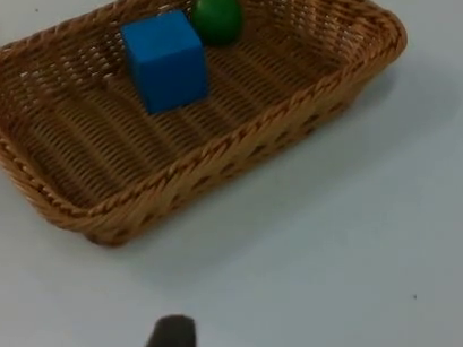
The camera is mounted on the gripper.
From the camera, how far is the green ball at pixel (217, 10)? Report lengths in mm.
In this image, the depth of the green ball at pixel (217, 10) is roughly 553 mm.

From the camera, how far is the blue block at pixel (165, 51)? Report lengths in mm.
In this image, the depth of the blue block at pixel (165, 51) is roughly 491 mm.

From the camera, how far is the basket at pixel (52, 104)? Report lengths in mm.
In this image, the depth of the basket at pixel (52, 104) is roughly 531 mm.

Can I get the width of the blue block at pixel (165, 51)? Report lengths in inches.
Width-wise, the blue block at pixel (165, 51) comes in at 2.1 in.

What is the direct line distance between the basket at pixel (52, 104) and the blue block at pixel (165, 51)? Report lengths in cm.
The distance of the basket at pixel (52, 104) from the blue block at pixel (165, 51) is about 10.3 cm.

